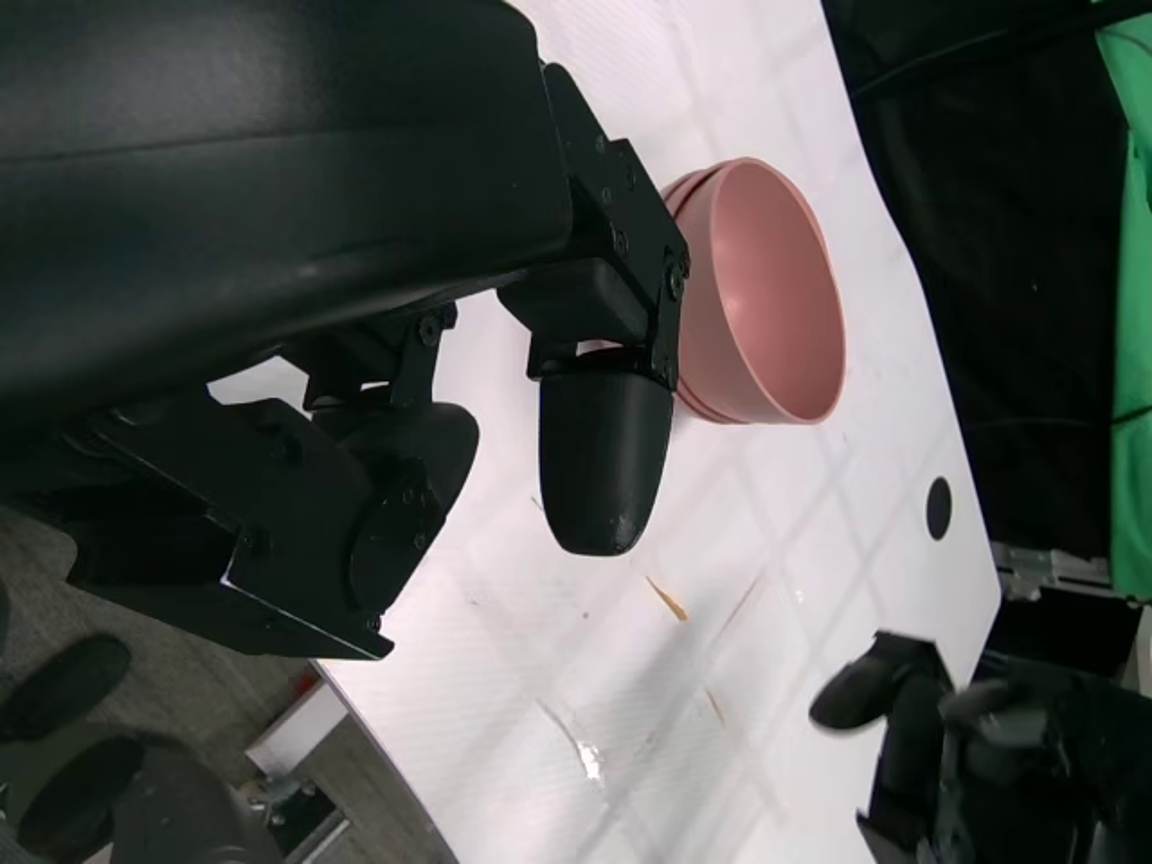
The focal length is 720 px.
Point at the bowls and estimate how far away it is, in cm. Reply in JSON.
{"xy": [765, 290], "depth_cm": 37.6}
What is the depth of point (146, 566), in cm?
8.1
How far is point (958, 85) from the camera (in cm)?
76.5
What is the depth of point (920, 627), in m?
0.63
